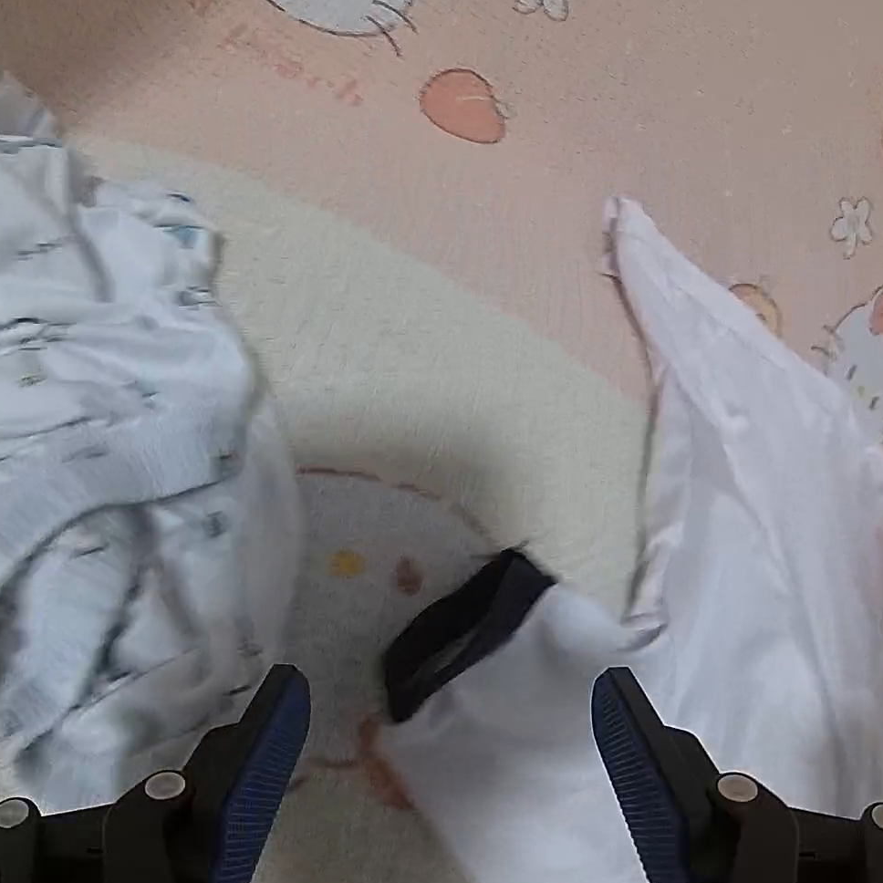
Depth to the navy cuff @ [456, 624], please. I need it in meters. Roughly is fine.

about 0.19 m

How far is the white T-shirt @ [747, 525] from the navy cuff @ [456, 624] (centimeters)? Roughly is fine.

about 19 cm

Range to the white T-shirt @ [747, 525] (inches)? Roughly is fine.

about 11 in

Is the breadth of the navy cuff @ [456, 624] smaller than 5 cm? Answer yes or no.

yes

